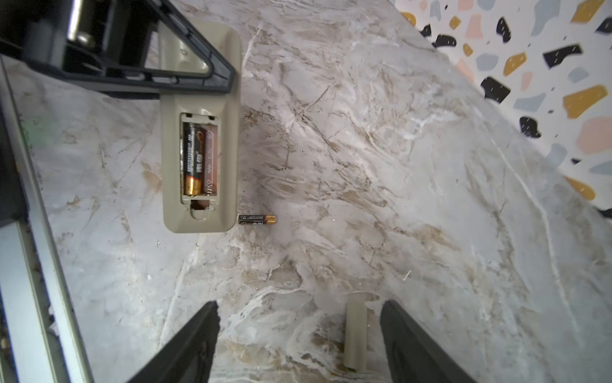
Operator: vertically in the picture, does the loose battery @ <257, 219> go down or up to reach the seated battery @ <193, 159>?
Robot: Up
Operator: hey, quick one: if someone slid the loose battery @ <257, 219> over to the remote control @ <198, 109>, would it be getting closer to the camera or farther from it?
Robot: Closer
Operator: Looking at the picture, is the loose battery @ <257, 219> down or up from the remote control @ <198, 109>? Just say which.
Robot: Down
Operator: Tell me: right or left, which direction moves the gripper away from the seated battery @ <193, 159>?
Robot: Right
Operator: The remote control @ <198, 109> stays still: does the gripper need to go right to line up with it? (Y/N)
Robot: N
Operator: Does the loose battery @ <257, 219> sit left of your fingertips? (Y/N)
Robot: Y
